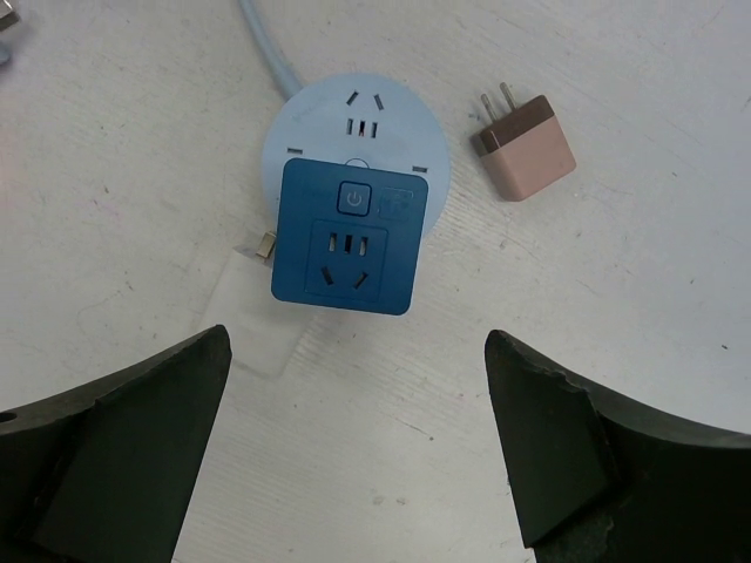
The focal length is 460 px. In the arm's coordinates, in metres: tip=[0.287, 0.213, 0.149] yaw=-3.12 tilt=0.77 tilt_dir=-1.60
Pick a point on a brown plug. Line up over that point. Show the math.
Brown plug: pixel (522, 149)
Going straight down, the gripper lands at: (356, 315)
Offset right in the picture ≈ 0.089 m
Offset up in the picture ≈ 0.080 m
Picture right, in the arm's axes = (cos(yaw), sin(yaw)) = (cos(-3.12), sin(-3.12)) = (-1.000, -0.022)
Picture up, in the arm's axes = (-sin(yaw), cos(yaw)) = (0.022, -1.000)
Move = offset right · picture right + offset up · picture up = 0.089 · (-1.000, -0.022) + 0.080 · (0.022, -1.000) = (-0.087, -0.082) m
New position = tip + move = (0.287, 0.213) + (-0.087, -0.082) = (0.200, 0.131) m
Length of the move = √((-0.087)² + (-0.082)²) = 0.120 m
Already lined up (within 0.02 m)? 0.120 ≥ 0.02, so no
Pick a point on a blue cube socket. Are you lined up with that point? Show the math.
Blue cube socket: pixel (350, 219)
Going straight down, the gripper lands at: (356, 315)
Offset right in the picture ≈ -0.002 m
Offset up in the picture ≈ 0.040 m
Picture right, in the arm's axes = (cos(yaw), sin(yaw)) = (cos(-3.12), sin(-3.12)) = (-1.000, -0.022)
Picture up, in the arm's axes = (-sin(yaw), cos(yaw)) = (0.022, -1.000)
Move = offset right · picture right + offset up · picture up = -0.002 · (-1.000, -0.022) + 0.040 · (0.022, -1.000) = (0.003, -0.040) m
New position = tip + move = (0.287, 0.213) + (0.003, -0.040) = (0.290, 0.173) m
Length of the move = √(0.003² + (-0.040)²) = 0.040 m
Lined up (within 0.02 m)? 0.040 ≥ 0.02, so no
